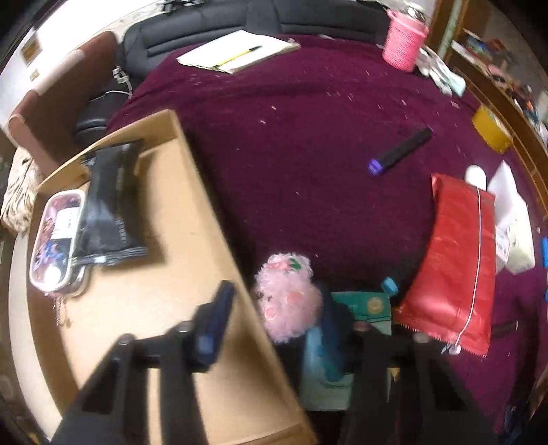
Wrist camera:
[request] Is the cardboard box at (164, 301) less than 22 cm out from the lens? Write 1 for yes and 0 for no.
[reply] 1
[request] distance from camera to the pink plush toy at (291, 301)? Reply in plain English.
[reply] The distance between the lens and the pink plush toy at (291, 301) is 11.3 cm.
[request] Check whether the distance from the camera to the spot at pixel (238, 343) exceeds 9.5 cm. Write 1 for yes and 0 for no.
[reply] 1
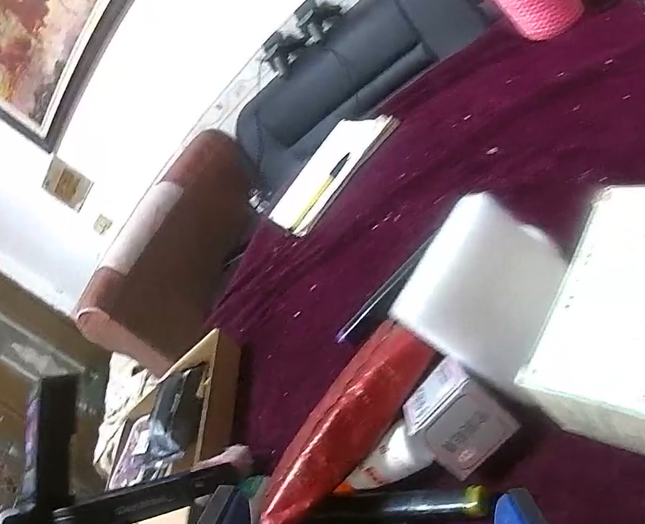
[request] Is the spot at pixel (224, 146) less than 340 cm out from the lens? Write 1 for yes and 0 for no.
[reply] 1
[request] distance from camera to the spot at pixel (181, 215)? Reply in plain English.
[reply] The distance between the lens and the spot at pixel (181, 215) is 171.2 cm.
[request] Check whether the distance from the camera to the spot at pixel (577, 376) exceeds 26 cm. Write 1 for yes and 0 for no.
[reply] 0
